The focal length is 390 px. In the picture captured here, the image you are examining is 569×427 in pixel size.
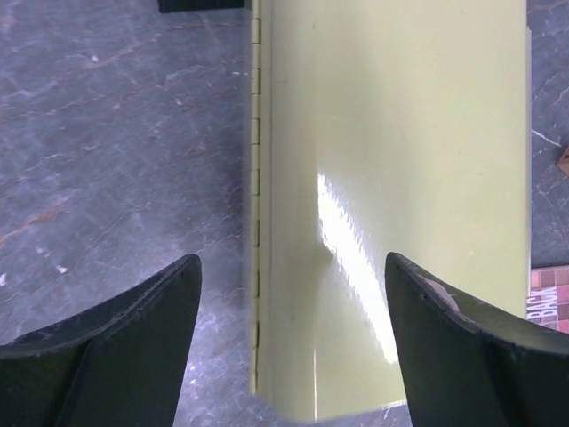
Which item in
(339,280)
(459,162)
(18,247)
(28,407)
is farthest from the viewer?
(18,247)

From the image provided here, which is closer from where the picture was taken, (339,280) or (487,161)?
(339,280)

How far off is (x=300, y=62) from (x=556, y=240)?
39.7 centimetres

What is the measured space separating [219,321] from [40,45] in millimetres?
287

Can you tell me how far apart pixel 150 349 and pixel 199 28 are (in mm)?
332

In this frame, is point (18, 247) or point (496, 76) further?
point (18, 247)

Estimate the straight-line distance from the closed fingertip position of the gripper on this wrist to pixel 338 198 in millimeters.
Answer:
39

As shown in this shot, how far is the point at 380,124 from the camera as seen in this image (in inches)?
6.94

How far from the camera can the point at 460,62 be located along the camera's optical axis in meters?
0.191

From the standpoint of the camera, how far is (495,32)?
20.0 cm

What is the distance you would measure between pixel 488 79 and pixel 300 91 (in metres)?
0.107

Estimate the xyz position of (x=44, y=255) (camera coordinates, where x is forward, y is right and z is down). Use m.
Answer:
(0.335, -0.206, 0.036)

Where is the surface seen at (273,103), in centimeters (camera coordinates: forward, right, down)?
(17.5, -0.5, -5.0)

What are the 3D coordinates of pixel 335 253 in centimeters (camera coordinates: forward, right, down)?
(17.0, 2.3, 1.8)

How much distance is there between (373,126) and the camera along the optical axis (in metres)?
0.175

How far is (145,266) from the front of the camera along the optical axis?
0.348 m

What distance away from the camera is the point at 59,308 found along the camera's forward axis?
0.337 meters

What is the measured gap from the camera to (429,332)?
0.098 metres

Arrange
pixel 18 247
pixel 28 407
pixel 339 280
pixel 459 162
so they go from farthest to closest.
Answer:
pixel 18 247
pixel 459 162
pixel 339 280
pixel 28 407

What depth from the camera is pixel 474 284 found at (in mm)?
194

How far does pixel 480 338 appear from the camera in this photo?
0.232 ft

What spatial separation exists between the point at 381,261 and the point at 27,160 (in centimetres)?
31.5

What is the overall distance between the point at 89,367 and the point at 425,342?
0.261ft

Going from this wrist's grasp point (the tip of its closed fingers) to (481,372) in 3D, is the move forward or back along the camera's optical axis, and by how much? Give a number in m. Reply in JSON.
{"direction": "back", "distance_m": 0.079}

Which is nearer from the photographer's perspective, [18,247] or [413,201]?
[413,201]

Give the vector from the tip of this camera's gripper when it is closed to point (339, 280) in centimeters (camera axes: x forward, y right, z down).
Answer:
(2.1, 2.1, 1.1)

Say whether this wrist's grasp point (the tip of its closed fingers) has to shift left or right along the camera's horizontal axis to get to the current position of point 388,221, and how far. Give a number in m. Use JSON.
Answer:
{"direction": "right", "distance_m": 0.046}
